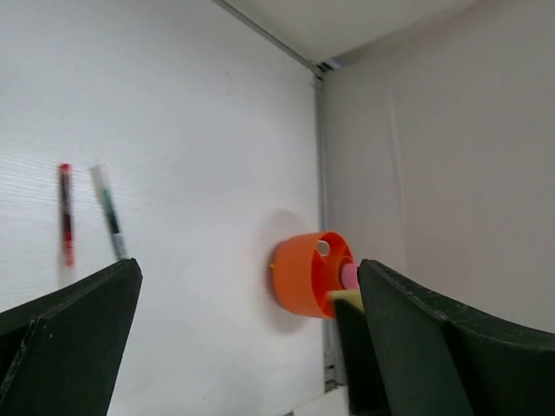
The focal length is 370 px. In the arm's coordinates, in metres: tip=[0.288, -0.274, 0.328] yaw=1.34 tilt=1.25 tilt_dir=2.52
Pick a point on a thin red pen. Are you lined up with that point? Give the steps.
Thin red pen: pixel (64, 167)
Where the gripper would land if lowered vertically: (16, 284)
Gap right in the image ≈ 0.032 m
Gap up in the image ≈ 0.128 m
Image right, in the arm's axes = (cos(yaw), sin(yaw)) = (cos(1.34), sin(1.34)) = (0.229, 0.973)
Image up, in the arm's axes = (-sin(yaw), cos(yaw)) = (-0.973, 0.229)
Move = gap right × image right + gap up × image up = 0.032 × (0.229, 0.973) + 0.128 × (-0.973, 0.229) = (-0.117, 0.060) m
New position = tip + move = (0.288, -0.274) + (-0.117, 0.060) = (0.171, -0.214) m
Length of the move = √((-0.117)² + 0.060²) = 0.131 m
Lined up (within 0.02 m)? 0.131 ≥ 0.02, so no
